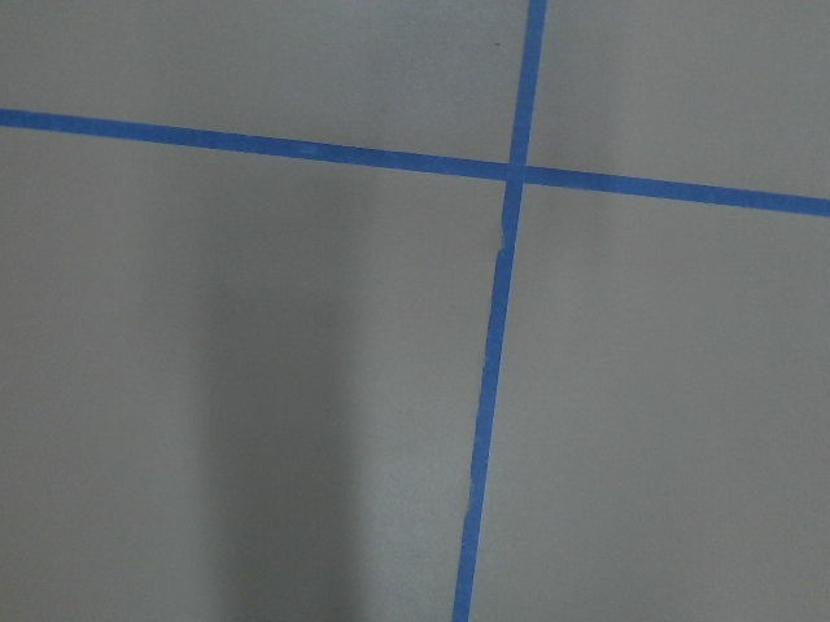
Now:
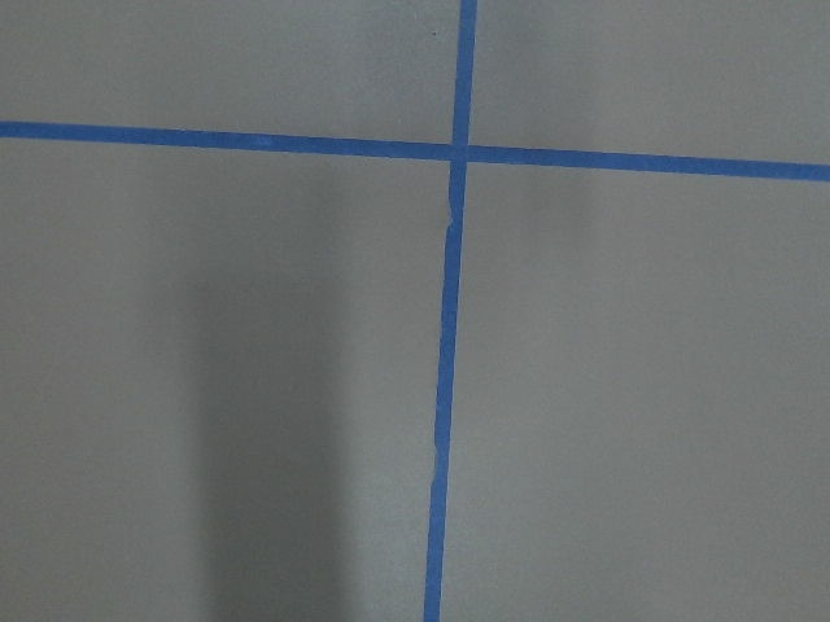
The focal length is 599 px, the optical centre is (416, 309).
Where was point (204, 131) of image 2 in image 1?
[246, 134]
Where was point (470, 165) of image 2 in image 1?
[526, 186]
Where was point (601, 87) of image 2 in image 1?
[671, 111]
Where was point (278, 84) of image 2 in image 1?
[327, 89]
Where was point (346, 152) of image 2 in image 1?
[396, 165]
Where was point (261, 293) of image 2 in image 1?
[297, 309]
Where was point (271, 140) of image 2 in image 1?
[317, 148]
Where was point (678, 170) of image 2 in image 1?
[747, 205]
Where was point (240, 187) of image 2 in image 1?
[282, 196]
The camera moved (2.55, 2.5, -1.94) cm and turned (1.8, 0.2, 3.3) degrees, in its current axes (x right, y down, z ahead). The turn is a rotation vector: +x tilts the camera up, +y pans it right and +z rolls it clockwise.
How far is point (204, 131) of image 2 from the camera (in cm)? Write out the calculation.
Match in image 1: (246, 134)
Lens distortion: small
Without the rotation = (246, 134) rotated by (-1.8, -0.2, -3.3) degrees = (236, 164)
Parallax in y = 164 - 131 = 33 px
Pixels from centre = 164 - 309 = -145 px
Depth = (focal length × move down - pixels from centre × move ahead) / parallax = (599 × 2.5 - (-145) × (-1.94)) / 33 = (1497.5 - 281.3) / 33 = 1216.2 / 33 = 36.9 cm
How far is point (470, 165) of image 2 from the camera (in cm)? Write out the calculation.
Match in image 1: (526, 186)
Lens distortion: small
Without the rotation = (526, 186) rotated by (-1.8, -0.2, -3.3) degrees = (517, 200)
Parallax in x = 517 - 470 = 47 px
Pixels from centre = 517 - 416 = 101 px
Depth = (focal length × move right - pixels from centre × move ahead) / parallax = (599 × 2.55 - 101 × (-1.94)) / 47 = (1527.45 - (-195.94)) / 47 = 1723.39 / 47 = 36.7 cm
